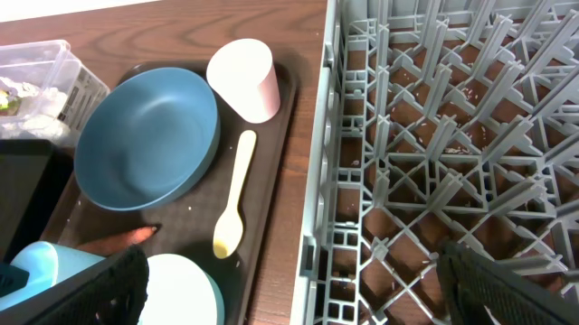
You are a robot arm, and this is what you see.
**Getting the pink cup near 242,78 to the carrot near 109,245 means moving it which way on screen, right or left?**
Left.

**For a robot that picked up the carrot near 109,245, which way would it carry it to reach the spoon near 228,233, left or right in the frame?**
Right.

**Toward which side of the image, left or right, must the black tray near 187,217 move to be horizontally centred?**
Right.

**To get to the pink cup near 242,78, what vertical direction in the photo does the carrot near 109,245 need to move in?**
Up.

